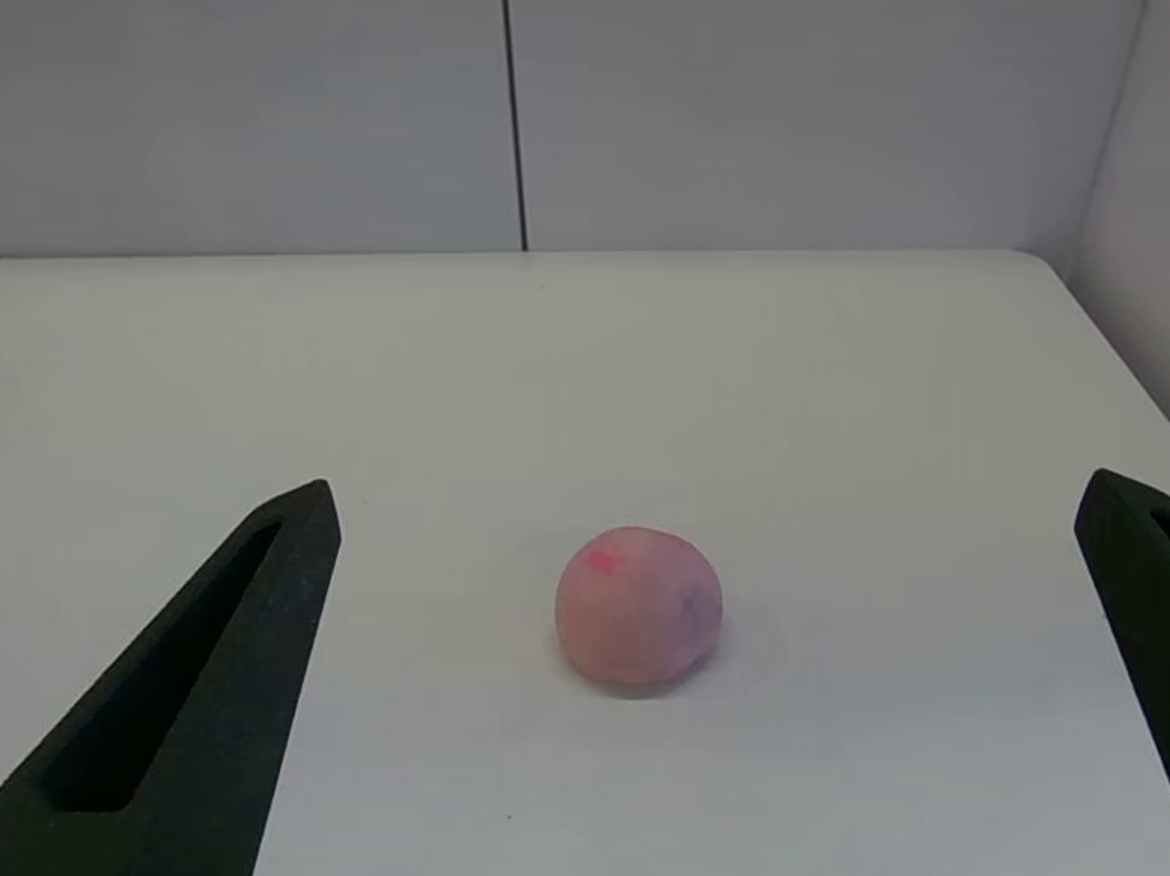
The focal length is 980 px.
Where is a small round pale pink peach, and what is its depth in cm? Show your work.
Pixel: (639, 604)
Opposite edges: (554, 611), (723, 611)
Apparent span = 723 - 554 = 169 px
Physical span ≈ 5.8 cm
Distance from the camera = focal length × physical span / apparent span = 980 × 5.8 / 169 = 33.6 cm
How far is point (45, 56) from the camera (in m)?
0.603
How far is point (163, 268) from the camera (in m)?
0.673
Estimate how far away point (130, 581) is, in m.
0.403
